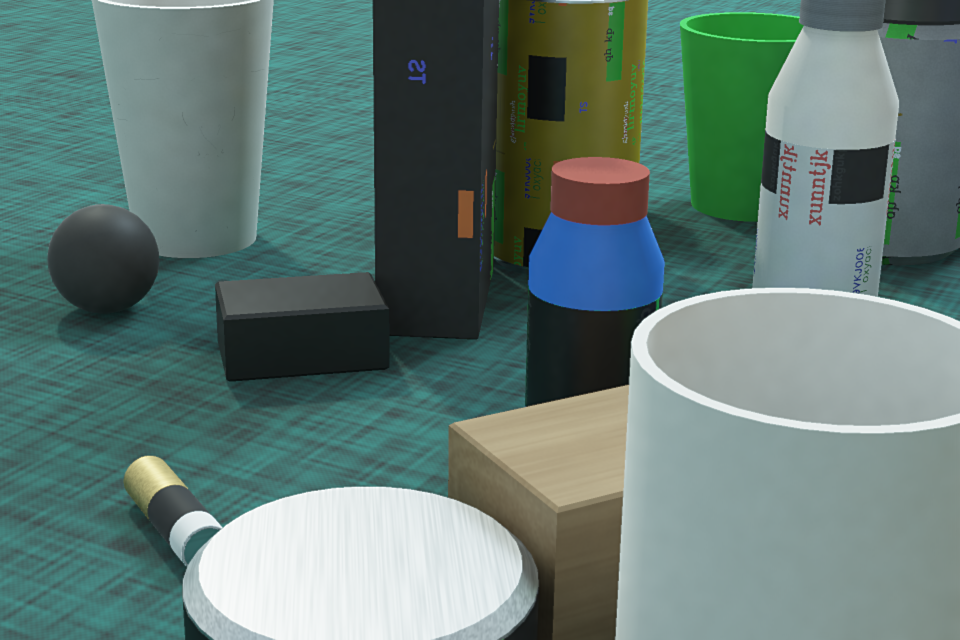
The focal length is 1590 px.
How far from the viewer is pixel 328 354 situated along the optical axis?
57.0 cm

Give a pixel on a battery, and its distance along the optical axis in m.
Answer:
[170, 506], 0.450 m

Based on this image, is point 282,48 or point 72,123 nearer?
point 72,123

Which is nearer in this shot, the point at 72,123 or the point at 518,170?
the point at 518,170

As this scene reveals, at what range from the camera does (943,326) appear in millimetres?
344

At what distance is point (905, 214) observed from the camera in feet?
2.238

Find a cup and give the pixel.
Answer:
(730,104)

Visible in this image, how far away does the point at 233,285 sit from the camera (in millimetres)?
585

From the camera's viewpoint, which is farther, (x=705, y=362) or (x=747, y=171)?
(x=747, y=171)

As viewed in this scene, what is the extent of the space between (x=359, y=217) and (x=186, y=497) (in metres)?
0.314

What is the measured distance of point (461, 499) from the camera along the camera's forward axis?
1.394 ft

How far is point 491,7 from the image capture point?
60.0 cm

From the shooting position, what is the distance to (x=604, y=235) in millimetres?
478

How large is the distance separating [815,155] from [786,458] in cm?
30.0

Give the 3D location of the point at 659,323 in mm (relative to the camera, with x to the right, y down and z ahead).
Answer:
(39, 1, 342)

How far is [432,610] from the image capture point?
359mm

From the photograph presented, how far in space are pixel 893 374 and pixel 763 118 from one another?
0.388m

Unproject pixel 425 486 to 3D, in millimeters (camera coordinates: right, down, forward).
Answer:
(-17, 52, 493)

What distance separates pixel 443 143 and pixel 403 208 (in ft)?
0.096
